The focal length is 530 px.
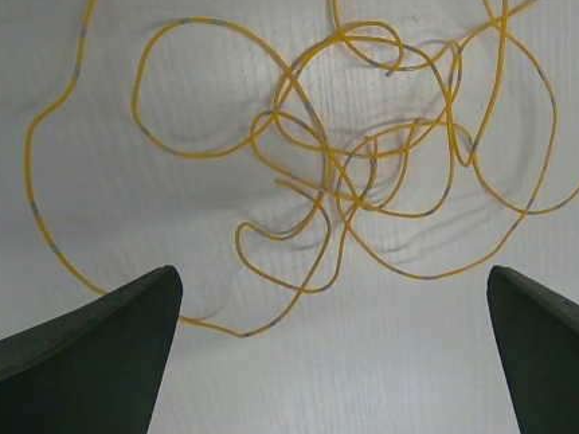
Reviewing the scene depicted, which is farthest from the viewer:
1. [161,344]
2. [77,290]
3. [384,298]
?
[384,298]

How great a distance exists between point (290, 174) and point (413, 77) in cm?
6.1

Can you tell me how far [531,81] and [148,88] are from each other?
15.4cm

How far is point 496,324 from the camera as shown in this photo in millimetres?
139

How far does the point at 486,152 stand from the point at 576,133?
4.6 cm

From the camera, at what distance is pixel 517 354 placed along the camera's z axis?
121 mm

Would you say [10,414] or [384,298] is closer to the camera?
[10,414]

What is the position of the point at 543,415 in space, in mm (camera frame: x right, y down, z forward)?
(54, 42, 106)

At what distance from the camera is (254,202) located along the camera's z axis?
205 mm

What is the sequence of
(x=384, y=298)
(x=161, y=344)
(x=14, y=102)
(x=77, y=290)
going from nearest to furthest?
(x=161, y=344) → (x=14, y=102) → (x=77, y=290) → (x=384, y=298)

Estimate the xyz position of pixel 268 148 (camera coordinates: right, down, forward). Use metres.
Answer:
(-0.008, -0.026, 0.200)

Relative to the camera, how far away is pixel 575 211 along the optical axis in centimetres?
23.8

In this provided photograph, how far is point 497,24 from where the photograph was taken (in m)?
0.20

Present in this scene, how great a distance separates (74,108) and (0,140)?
0.03 m

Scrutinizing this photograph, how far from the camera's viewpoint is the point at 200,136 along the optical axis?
0.638 feet

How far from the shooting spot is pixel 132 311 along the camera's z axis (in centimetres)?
12.0

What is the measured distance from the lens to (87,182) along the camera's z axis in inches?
7.53

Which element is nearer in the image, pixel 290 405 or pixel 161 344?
pixel 161 344

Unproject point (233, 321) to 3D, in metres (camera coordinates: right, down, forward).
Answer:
(-0.023, 0.043, 0.217)

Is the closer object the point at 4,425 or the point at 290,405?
the point at 4,425

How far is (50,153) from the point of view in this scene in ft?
0.61

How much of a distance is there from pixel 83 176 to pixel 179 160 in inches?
1.29

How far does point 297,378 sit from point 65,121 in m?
0.14
